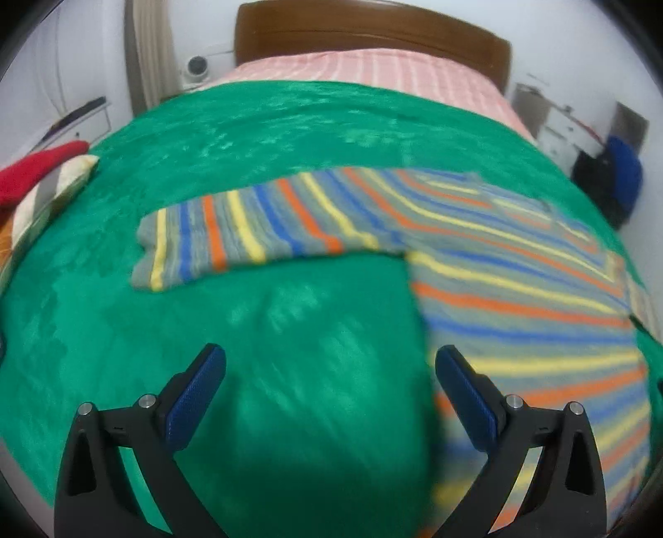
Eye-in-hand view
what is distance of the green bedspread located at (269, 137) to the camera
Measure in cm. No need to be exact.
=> Estimated at 35 cm.
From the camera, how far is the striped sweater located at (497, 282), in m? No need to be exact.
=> It's 0.19 m away.
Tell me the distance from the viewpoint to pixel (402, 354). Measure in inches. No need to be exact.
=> Depth: 6 in.
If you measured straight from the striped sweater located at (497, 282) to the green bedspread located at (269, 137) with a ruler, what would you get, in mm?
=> That's roughly 359 mm.
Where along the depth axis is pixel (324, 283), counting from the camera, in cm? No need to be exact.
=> Somewhere near 18 cm.
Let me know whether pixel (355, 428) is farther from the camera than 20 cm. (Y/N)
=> N
